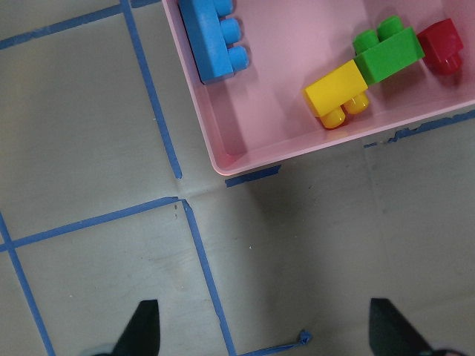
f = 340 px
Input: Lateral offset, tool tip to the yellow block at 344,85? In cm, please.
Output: right: 10.5 centimeters
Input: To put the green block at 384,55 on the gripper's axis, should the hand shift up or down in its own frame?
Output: up
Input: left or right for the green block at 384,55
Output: right
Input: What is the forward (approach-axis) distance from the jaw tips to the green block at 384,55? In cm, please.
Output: 25.1 centimeters
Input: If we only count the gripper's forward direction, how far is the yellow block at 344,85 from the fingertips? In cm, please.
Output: 25.2 centimeters
